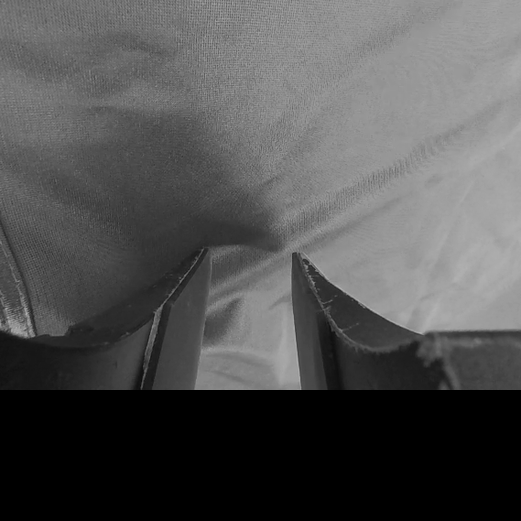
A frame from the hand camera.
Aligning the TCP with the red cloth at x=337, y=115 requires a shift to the right.
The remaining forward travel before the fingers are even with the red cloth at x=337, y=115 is 0.04 m.
